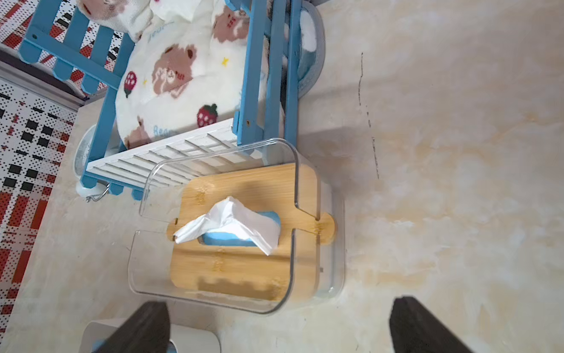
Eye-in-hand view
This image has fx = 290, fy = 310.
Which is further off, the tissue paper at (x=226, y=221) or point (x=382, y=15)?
point (x=382, y=15)

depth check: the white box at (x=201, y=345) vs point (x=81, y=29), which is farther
point (x=81, y=29)

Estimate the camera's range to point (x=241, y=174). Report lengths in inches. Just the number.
11.6

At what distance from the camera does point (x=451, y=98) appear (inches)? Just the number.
10.8

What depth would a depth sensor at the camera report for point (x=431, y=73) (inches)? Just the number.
11.4

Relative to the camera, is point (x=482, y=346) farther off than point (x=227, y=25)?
Nope

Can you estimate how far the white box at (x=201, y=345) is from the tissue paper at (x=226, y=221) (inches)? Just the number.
5.9

